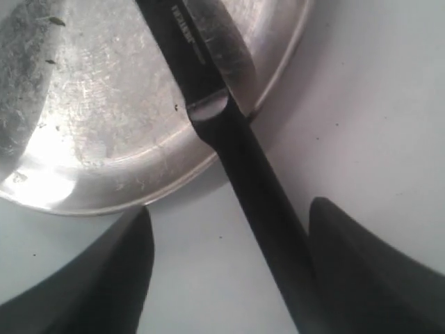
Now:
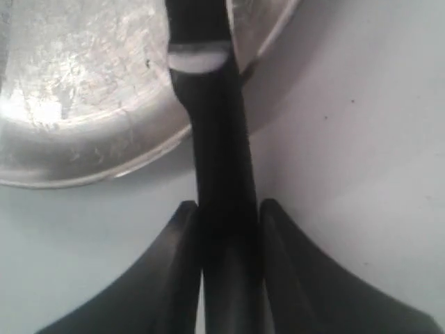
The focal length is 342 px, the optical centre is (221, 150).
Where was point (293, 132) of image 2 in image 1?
[294, 152]
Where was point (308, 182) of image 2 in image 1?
[309, 190]
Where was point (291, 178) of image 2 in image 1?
[296, 188]
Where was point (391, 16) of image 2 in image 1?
[358, 59]
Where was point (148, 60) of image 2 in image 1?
[176, 104]
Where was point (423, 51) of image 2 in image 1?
[384, 83]
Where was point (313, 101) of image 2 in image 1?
[306, 127]
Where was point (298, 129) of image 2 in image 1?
[297, 150]
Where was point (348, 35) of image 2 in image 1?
[327, 75]
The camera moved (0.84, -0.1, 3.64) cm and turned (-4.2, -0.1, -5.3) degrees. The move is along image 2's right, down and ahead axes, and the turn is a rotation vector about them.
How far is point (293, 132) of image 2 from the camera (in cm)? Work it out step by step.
In image 1: (294, 152)
Lens distortion: small
With the camera's turn undone = (294, 152) rotated by (4.2, 0.1, 5.3) degrees = (295, 134)
Disparity in x = 295 - 293 = 2 px, too small to triangulate
Depth by eye: about 13.3 cm
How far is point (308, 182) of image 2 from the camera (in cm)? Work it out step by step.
In image 1: (309, 190)
Lens distortion: small
With the camera's turn undone = (309, 190) rotated by (4.2, 0.1, 5.3) degrees = (306, 173)
Disparity in y = 173 - 182 = -9 px, too small to triangulate
Depth by eye: about 13.3 cm
